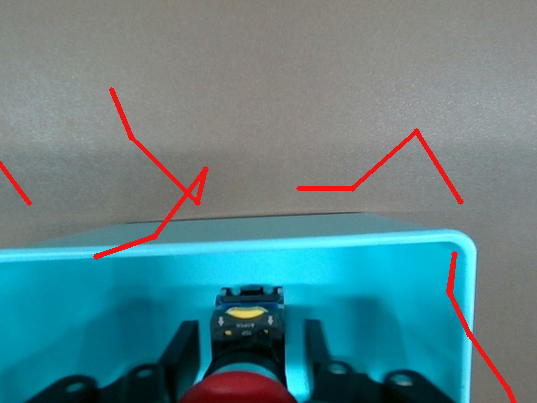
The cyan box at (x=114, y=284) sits 172mm from the camera.
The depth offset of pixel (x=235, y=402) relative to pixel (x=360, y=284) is -77mm.
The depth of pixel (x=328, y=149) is 165mm.
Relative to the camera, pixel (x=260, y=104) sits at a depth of 163mm.
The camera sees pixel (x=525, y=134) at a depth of 165mm.
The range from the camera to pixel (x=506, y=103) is 163mm.
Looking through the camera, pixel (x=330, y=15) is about 157mm away.
